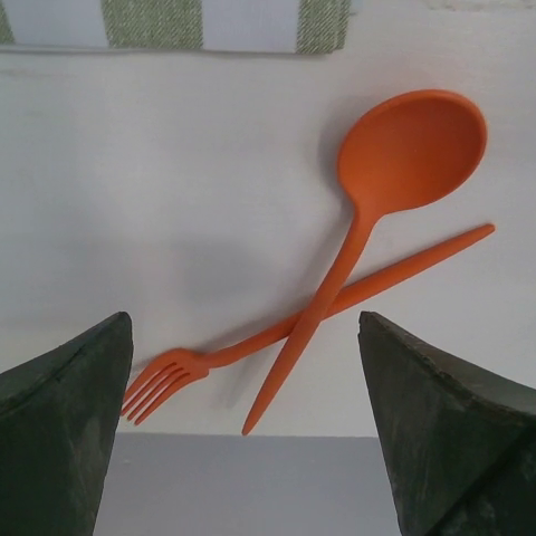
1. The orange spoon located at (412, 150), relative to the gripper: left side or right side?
right
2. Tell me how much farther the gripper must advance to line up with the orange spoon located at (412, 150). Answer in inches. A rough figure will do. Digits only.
1
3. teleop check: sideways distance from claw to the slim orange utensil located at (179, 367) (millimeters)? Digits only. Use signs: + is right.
-32
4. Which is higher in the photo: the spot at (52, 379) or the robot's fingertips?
the robot's fingertips
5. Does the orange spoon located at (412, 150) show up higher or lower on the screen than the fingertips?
higher
